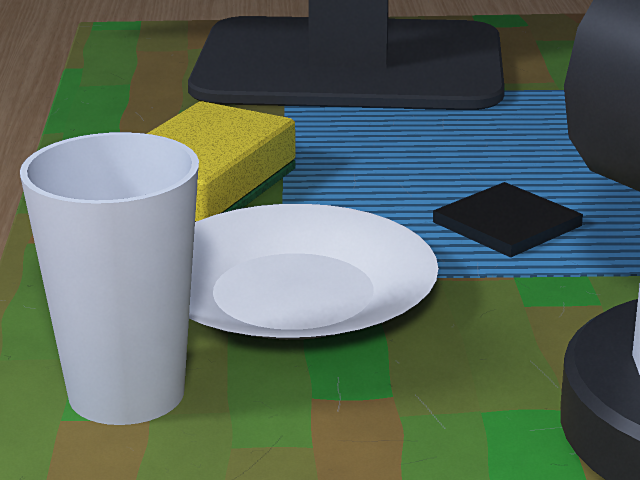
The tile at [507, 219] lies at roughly 82.9 cm from the camera.
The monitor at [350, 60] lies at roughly 104.6 cm from the camera.
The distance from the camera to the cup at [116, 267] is 61.6 cm.
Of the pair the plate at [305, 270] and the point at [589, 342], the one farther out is the plate at [305, 270].
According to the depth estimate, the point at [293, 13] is 324.1 cm from the camera.
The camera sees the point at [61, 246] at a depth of 61.6 cm.
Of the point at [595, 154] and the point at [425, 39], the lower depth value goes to the point at [595, 154].
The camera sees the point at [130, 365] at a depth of 64.4 cm.
